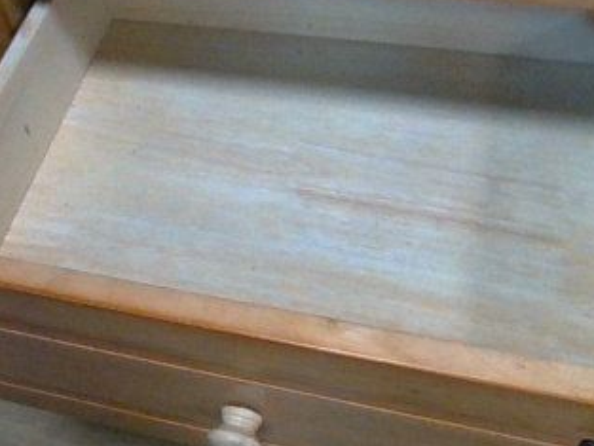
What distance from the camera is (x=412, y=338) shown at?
0.262m

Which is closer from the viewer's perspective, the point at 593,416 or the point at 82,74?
the point at 593,416

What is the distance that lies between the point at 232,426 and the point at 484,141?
0.232m

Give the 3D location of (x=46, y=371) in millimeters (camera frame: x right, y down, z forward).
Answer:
(-116, 69, 335)

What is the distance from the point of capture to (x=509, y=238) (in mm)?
415

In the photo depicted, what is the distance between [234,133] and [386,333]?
0.223m

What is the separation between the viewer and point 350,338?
10.33 inches

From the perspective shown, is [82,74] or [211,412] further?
[82,74]

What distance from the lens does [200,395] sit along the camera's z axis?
1.044 ft

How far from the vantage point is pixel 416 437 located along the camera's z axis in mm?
301

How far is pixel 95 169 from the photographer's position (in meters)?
0.440

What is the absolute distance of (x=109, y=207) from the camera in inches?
16.70

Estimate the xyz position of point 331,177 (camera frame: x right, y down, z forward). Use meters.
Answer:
(0.018, -0.025, 0.438)

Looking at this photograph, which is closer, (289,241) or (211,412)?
(211,412)

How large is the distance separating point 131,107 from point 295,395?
0.244 metres

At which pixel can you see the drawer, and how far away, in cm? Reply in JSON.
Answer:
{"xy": [333, 185], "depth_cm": 43.6}

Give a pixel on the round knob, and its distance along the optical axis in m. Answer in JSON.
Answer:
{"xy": [238, 433], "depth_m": 0.317}

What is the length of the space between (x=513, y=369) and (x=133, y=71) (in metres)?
0.323

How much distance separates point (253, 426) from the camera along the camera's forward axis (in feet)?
1.029
